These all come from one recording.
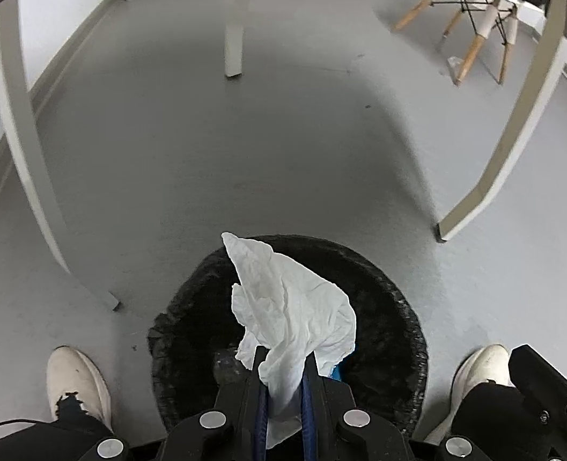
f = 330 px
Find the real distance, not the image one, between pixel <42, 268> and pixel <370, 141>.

It comes to 78.5cm.

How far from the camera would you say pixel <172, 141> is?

I'd estimate 70.5cm.

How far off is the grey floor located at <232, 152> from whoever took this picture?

Depth: 70.2cm.

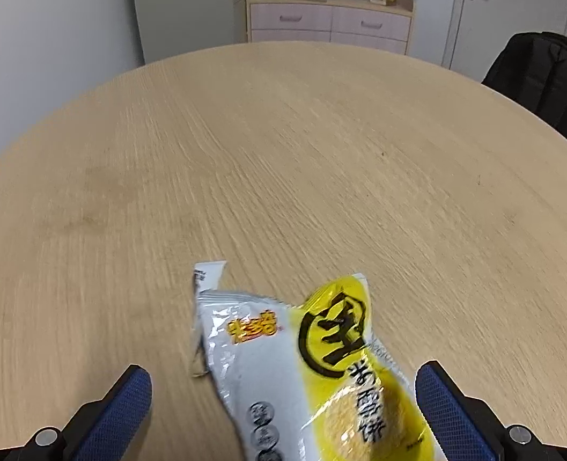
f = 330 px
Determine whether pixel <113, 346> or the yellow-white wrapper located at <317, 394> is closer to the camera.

The yellow-white wrapper located at <317, 394> sits closer.

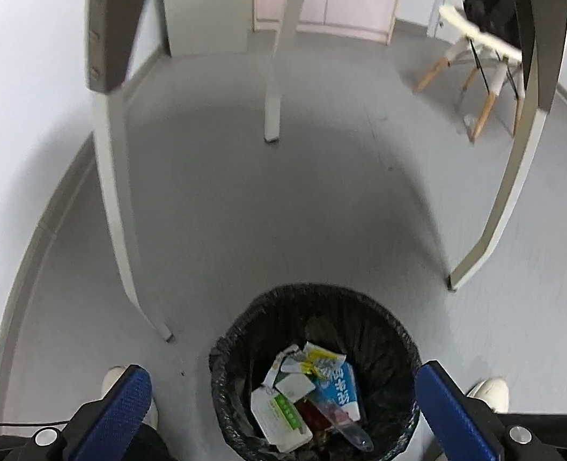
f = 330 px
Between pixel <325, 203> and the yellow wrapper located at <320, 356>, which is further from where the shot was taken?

The more distant is pixel <325, 203>.

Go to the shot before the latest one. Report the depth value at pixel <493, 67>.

About 79.6cm from the camera.

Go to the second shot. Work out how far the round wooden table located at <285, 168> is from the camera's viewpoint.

Close to 23.8cm.

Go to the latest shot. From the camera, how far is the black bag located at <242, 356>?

The black bag located at <242, 356> sits about 41.2cm away.

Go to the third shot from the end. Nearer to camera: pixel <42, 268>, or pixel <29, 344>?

It's pixel <29, 344>.

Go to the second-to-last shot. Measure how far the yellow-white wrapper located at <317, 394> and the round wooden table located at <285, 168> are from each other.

approx 16.5cm

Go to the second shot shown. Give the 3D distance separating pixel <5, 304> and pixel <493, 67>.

About 120.3cm.

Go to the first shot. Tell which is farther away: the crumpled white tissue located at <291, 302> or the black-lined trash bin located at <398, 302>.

The black-lined trash bin sits farther back.

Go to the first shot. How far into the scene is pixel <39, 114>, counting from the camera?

Its depth is about 73.8cm.

